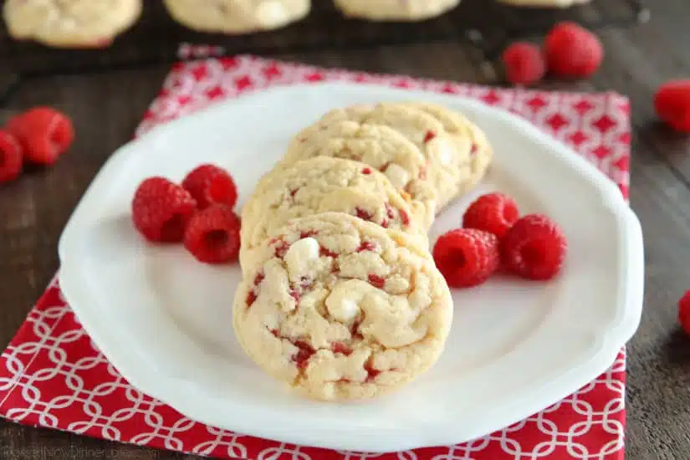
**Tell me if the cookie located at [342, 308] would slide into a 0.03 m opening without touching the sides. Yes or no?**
no

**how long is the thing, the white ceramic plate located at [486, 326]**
about 0.211 m

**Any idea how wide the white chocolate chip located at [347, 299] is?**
about 0.011 m

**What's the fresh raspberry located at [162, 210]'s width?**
about 0.024 m

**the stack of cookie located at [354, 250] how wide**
about 0.073 m

